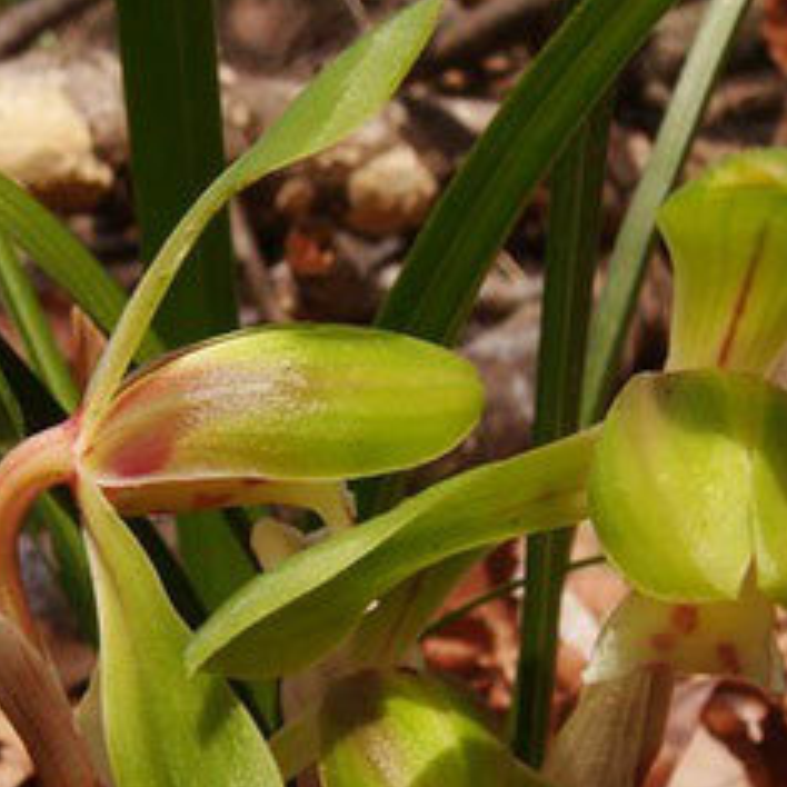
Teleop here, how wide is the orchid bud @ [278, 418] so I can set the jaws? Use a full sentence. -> The width across the orchid bud @ [278, 418] works out to 1.1 centimeters.
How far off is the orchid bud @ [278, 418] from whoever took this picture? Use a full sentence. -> The orchid bud @ [278, 418] lies at roughly 13.0 centimeters from the camera.
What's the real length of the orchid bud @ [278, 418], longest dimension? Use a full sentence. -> Measured along its longest side, the orchid bud @ [278, 418] is about 2.6 centimeters.
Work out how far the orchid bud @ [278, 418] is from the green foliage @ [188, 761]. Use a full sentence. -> Measured point to point, the orchid bud @ [278, 418] and the green foliage @ [188, 761] are 2.3 centimeters apart.
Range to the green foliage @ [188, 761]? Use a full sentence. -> The range from the camera to the green foliage @ [188, 761] is 12.7 centimeters.
